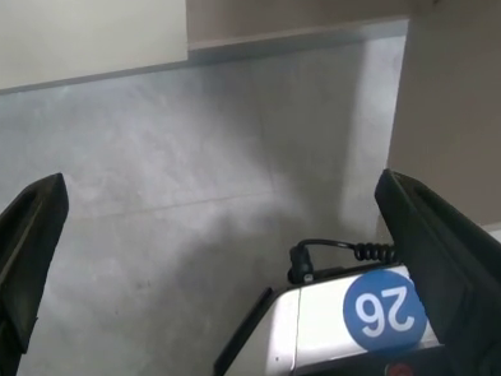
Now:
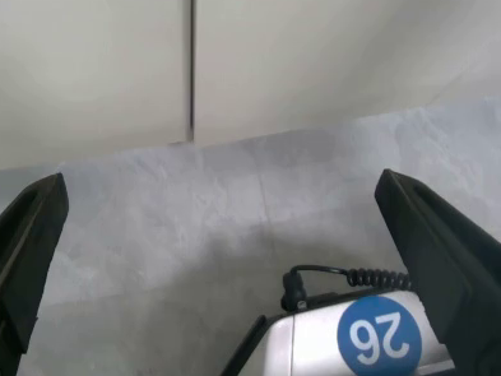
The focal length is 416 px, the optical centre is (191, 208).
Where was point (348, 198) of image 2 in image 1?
[345, 123]
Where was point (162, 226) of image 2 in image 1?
[162, 149]
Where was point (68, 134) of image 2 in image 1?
[68, 45]
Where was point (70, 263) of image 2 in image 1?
[74, 184]
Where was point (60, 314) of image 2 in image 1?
[65, 231]
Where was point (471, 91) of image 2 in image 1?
hidden
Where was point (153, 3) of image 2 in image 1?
out of view
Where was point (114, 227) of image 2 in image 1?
[115, 151]
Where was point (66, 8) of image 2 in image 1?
out of view
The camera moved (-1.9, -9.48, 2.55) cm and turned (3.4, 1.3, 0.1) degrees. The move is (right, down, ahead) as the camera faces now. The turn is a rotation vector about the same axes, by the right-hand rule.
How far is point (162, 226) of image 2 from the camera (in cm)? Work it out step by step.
Match in image 1: (162, 149)
Lens distortion: small
With the camera's turn undone = (162, 149) rotated by (-3.4, -1.3, -0.1) degrees = (153, 174)
Parallax in y = 174 - 226 = -52 px
Pixels from centre = 174 - 208 = -34 px
Depth = (focal length × move down - pixels from centre × move ahead) / parallax = (416 × (-9.48) - (-34) × 2.55) / (-52) = (-3943.68 - (-86.7)) / (-52) = -3856.98 / (-52) = 74.2 cm
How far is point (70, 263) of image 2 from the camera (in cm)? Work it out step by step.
Match in image 1: (74, 184)
Lens distortion: small
With the camera's turn undone = (74, 184) rotated by (-3.4, -1.3, -0.1) degrees = (64, 209)
Parallax in y = 209 - 263 = -54 px
Pixels from centre = 209 - 208 = 1 px
Depth = (focal length × move down - pixels from centre × move ahead) / parallax = (416 × (-9.48) - 1 × 2.55) / (-54) = (-3943.68 - 2.55) / (-54) = -3946.23 / (-54) = 73.1 cm
